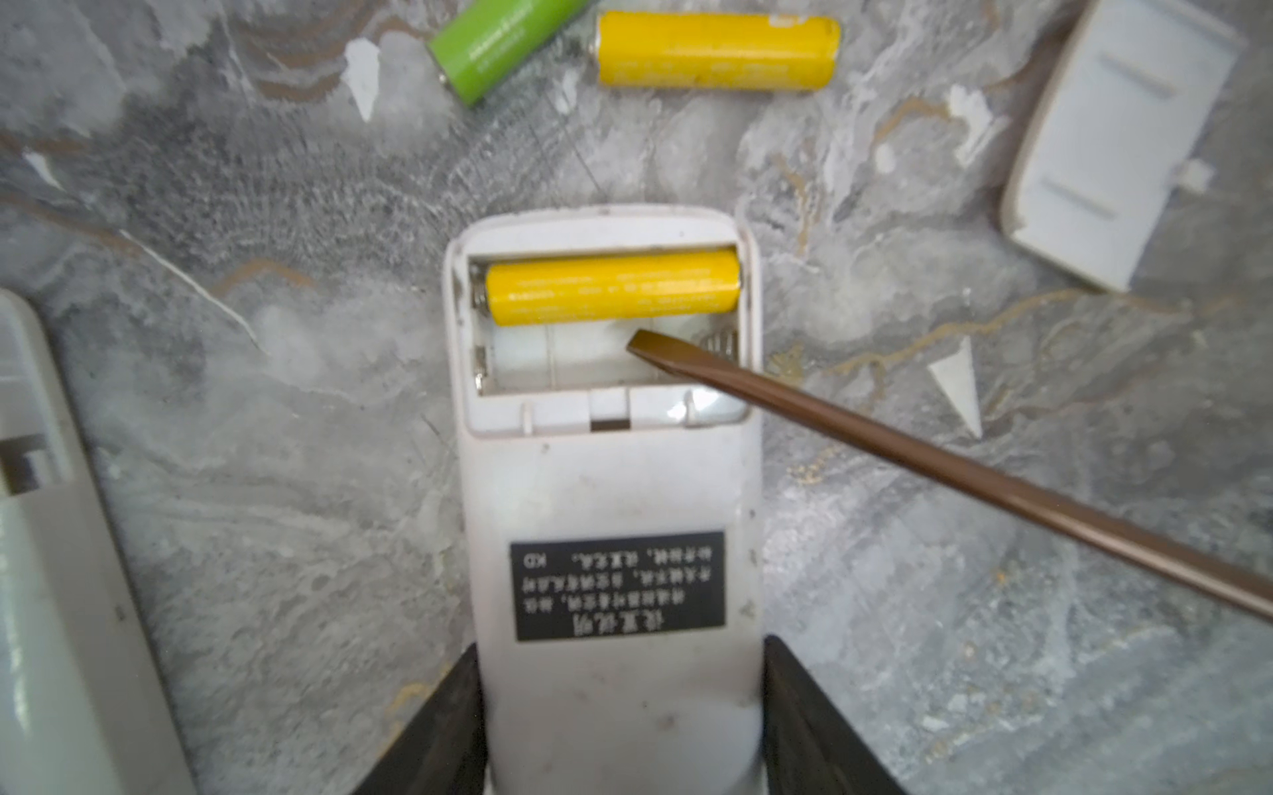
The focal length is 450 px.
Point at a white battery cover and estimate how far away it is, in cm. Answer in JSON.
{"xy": [1115, 137], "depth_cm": 8.8}
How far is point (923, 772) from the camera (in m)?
0.105
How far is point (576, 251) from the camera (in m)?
0.075
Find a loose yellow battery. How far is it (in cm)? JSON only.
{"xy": [717, 51], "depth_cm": 7.8}
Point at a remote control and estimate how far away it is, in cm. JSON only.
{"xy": [614, 551], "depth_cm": 7.6}
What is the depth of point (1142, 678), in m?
0.104
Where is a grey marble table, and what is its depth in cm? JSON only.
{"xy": [276, 481], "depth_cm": 9.1}
